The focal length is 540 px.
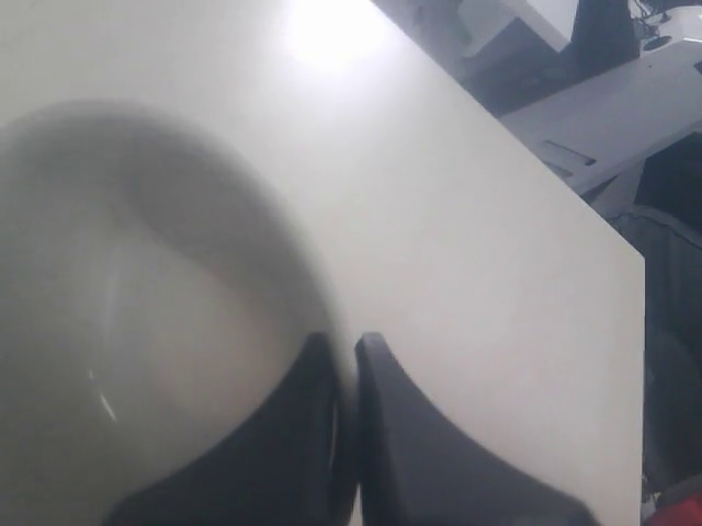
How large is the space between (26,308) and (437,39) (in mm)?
1042

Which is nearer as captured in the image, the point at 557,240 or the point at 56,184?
the point at 56,184

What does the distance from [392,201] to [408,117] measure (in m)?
0.12

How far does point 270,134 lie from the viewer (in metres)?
0.39

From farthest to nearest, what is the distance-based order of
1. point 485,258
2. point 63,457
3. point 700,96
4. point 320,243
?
1. point 700,96
2. point 485,258
3. point 320,243
4. point 63,457

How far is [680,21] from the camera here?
52.47 inches

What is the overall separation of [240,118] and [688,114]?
4.430 ft

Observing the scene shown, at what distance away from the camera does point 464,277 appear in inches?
16.35

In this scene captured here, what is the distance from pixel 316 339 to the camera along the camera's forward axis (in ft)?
0.37

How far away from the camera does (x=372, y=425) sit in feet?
0.26

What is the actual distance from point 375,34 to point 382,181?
206 mm

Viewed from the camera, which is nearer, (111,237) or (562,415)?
(111,237)

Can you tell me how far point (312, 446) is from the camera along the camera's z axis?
7.0 centimetres

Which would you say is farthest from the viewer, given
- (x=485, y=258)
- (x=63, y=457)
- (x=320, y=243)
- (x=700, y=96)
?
(x=700, y=96)

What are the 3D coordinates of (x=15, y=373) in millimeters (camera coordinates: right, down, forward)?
(-82, 33, 135)

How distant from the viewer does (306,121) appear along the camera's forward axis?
1.379 ft

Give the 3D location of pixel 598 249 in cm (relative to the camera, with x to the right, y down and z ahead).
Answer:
(25.2, 1.1, 55.0)

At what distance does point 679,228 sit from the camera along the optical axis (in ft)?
2.54

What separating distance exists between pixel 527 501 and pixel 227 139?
0.34m

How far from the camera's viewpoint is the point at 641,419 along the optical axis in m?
0.44

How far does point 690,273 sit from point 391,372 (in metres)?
0.80

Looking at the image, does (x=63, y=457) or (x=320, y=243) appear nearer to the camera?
(x=63, y=457)

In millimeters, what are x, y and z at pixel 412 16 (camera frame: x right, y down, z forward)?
(120, -417, 1022)
